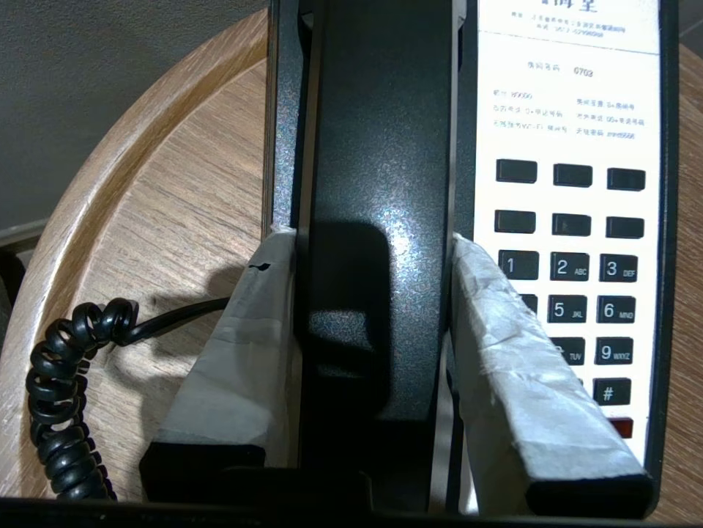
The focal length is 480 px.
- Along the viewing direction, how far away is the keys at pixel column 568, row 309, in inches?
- approximately 6.9 in
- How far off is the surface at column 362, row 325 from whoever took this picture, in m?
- approximately 0.095 m
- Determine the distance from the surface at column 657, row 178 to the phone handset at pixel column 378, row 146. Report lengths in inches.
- approximately 5.4 in
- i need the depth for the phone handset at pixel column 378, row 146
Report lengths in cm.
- approximately 10.0 cm
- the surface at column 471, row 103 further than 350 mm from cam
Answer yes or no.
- no
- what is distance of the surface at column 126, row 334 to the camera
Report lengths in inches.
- approximately 6.5 in
